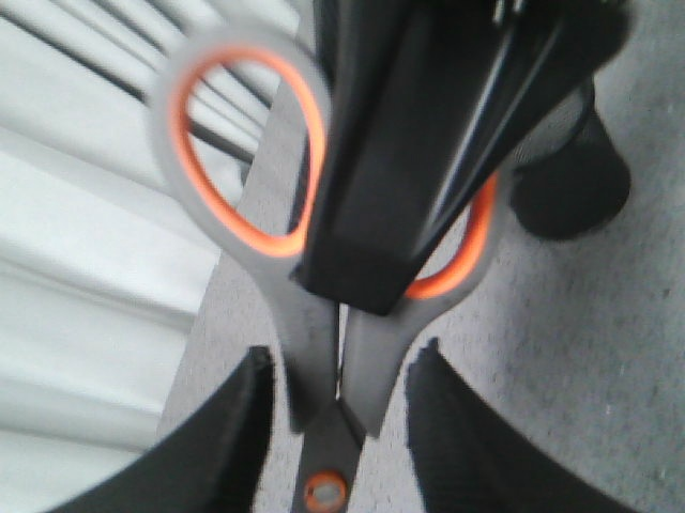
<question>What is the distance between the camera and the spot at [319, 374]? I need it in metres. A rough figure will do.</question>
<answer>roughly 0.11 m</answer>
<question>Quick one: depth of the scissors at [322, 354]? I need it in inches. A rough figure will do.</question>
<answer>roughly 4 in</answer>
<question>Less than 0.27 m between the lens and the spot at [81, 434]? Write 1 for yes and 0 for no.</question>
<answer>0</answer>
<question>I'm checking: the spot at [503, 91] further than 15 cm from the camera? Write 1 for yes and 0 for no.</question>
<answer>0</answer>
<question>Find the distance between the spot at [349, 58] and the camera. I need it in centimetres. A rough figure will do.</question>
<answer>roughly 8 cm</answer>
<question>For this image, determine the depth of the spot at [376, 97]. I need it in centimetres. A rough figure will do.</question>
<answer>roughly 9 cm</answer>
